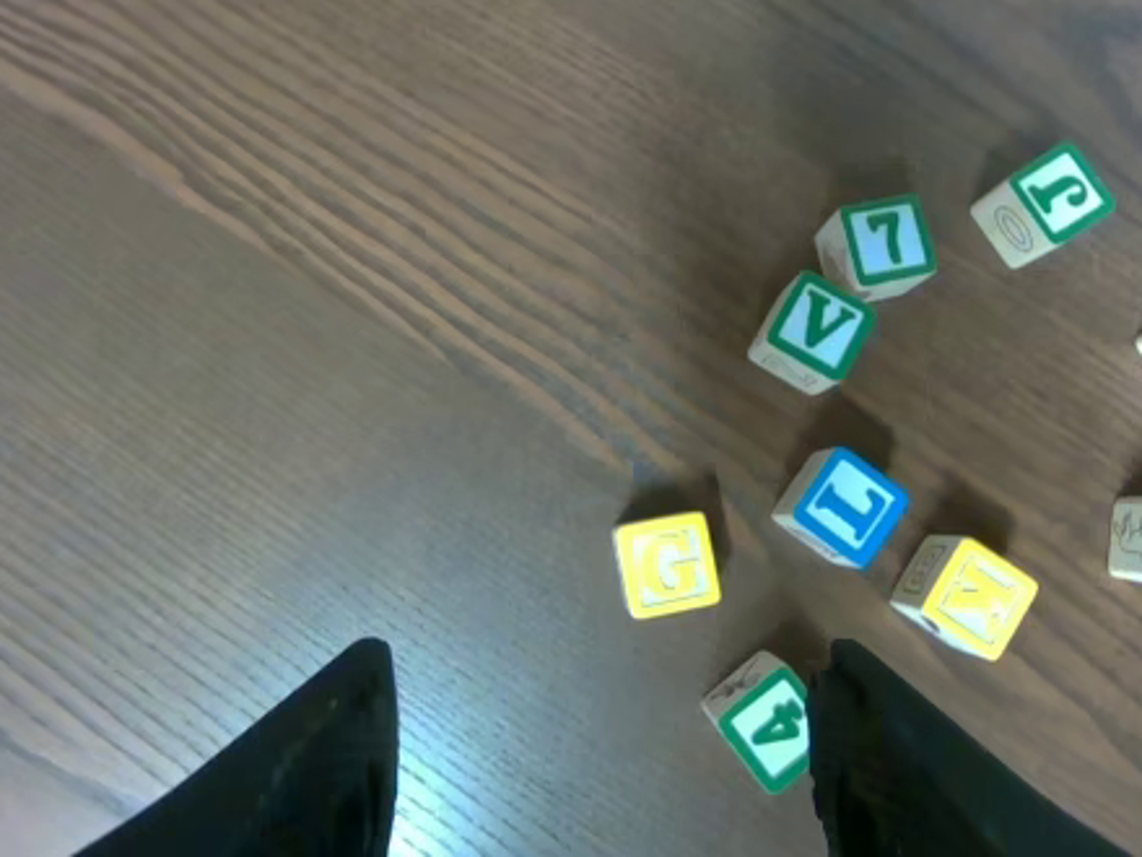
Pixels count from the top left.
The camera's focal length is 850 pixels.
Prompt: Any idea how wide the yellow-faced cube at pixel (663, 546) is, in inches? Number only.
Response: 1.2

Prompt: Checking: how far is the yellow-faced cube at pixel (663, 546) from my camera right now, in inches? Number only.
Response: 10.9

